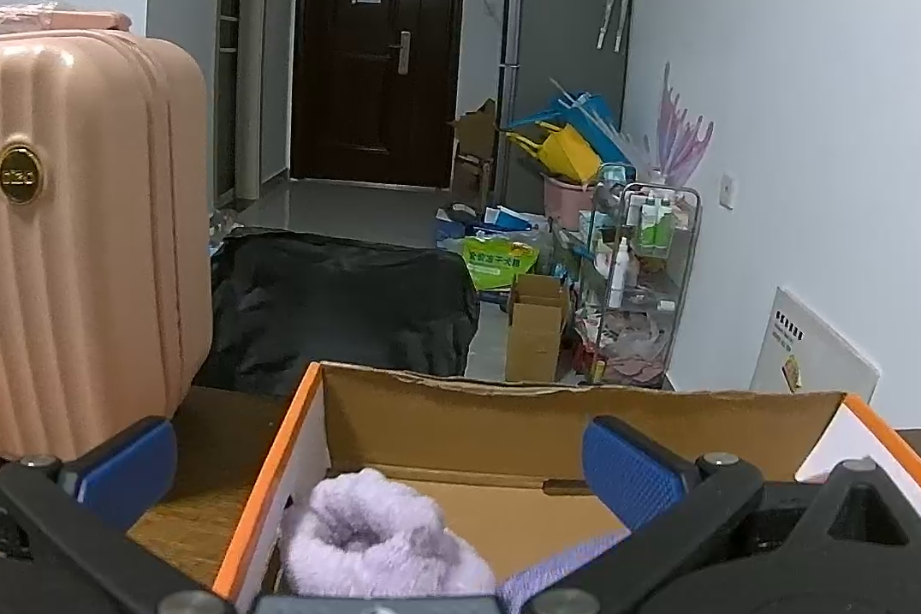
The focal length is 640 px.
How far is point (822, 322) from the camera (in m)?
1.015
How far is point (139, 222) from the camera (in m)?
0.288
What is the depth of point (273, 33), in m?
3.995
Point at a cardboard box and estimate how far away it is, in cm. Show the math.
Position in the image: (538, 308)
Edges: (509, 328), (564, 331)
Span in pixels = sqrt((564 - 509)^2 + (331 - 328)^2) = 55 px
Actual span ≈ 17.4 cm
Depth = focal length * actual span / span in pixels = 640 * 17.4 / 55 = 202.5 cm
